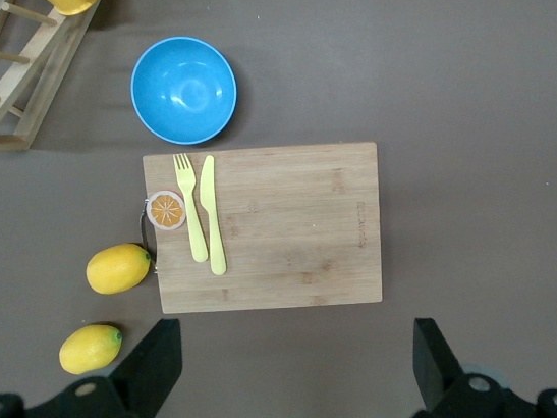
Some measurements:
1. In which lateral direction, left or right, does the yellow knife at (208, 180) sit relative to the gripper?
Left
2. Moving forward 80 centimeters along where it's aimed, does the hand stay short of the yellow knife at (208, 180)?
No
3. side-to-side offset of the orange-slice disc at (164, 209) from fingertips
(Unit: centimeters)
Left by 21.5 centimeters
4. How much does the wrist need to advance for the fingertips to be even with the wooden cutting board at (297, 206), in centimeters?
40.1 centimeters
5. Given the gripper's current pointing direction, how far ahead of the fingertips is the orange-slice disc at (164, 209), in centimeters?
39.3 centimeters
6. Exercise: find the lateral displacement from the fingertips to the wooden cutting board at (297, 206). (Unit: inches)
Left by 1.0 inches
